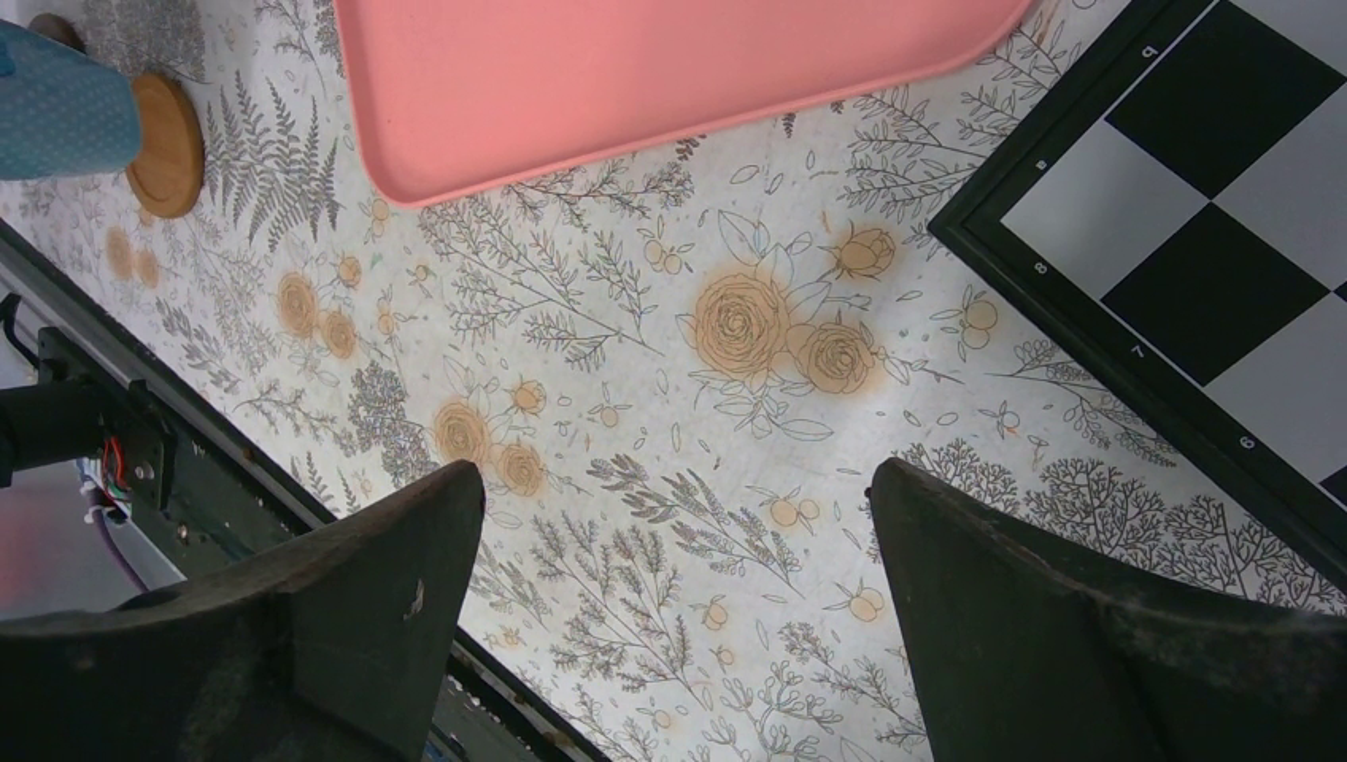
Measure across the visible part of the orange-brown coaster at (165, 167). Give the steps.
Actual span: about 8.8 cm
Edge pixels: (164, 76), (164, 216)
Span in the image = 216 - 76 = 140 px
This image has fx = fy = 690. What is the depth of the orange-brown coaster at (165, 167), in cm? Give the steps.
Depth = focal length * actual span / span in the image = 690 * 8.8 / 140 = 43.4 cm
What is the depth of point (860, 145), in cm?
23.9
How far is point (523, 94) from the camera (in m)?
0.30
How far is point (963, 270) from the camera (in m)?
0.23
